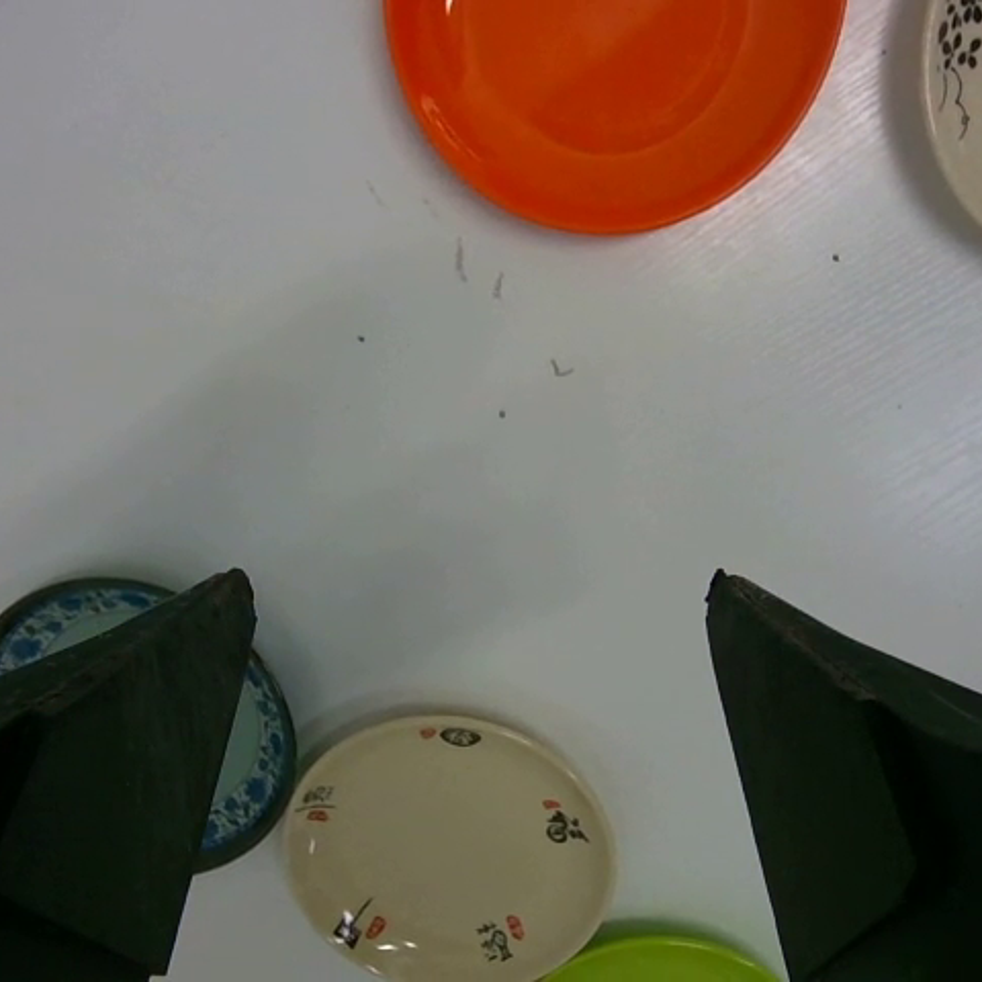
- How much distance separates the camera from the orange plate at (594, 113), in mm?
- 282 millimetres
- Which way is the beige plate at (453, 850) from the gripper, left or right?
- left
- tcp to the beige plate at (453, 850) along the approach axis, how far
(in mm)
- 32 millimetres
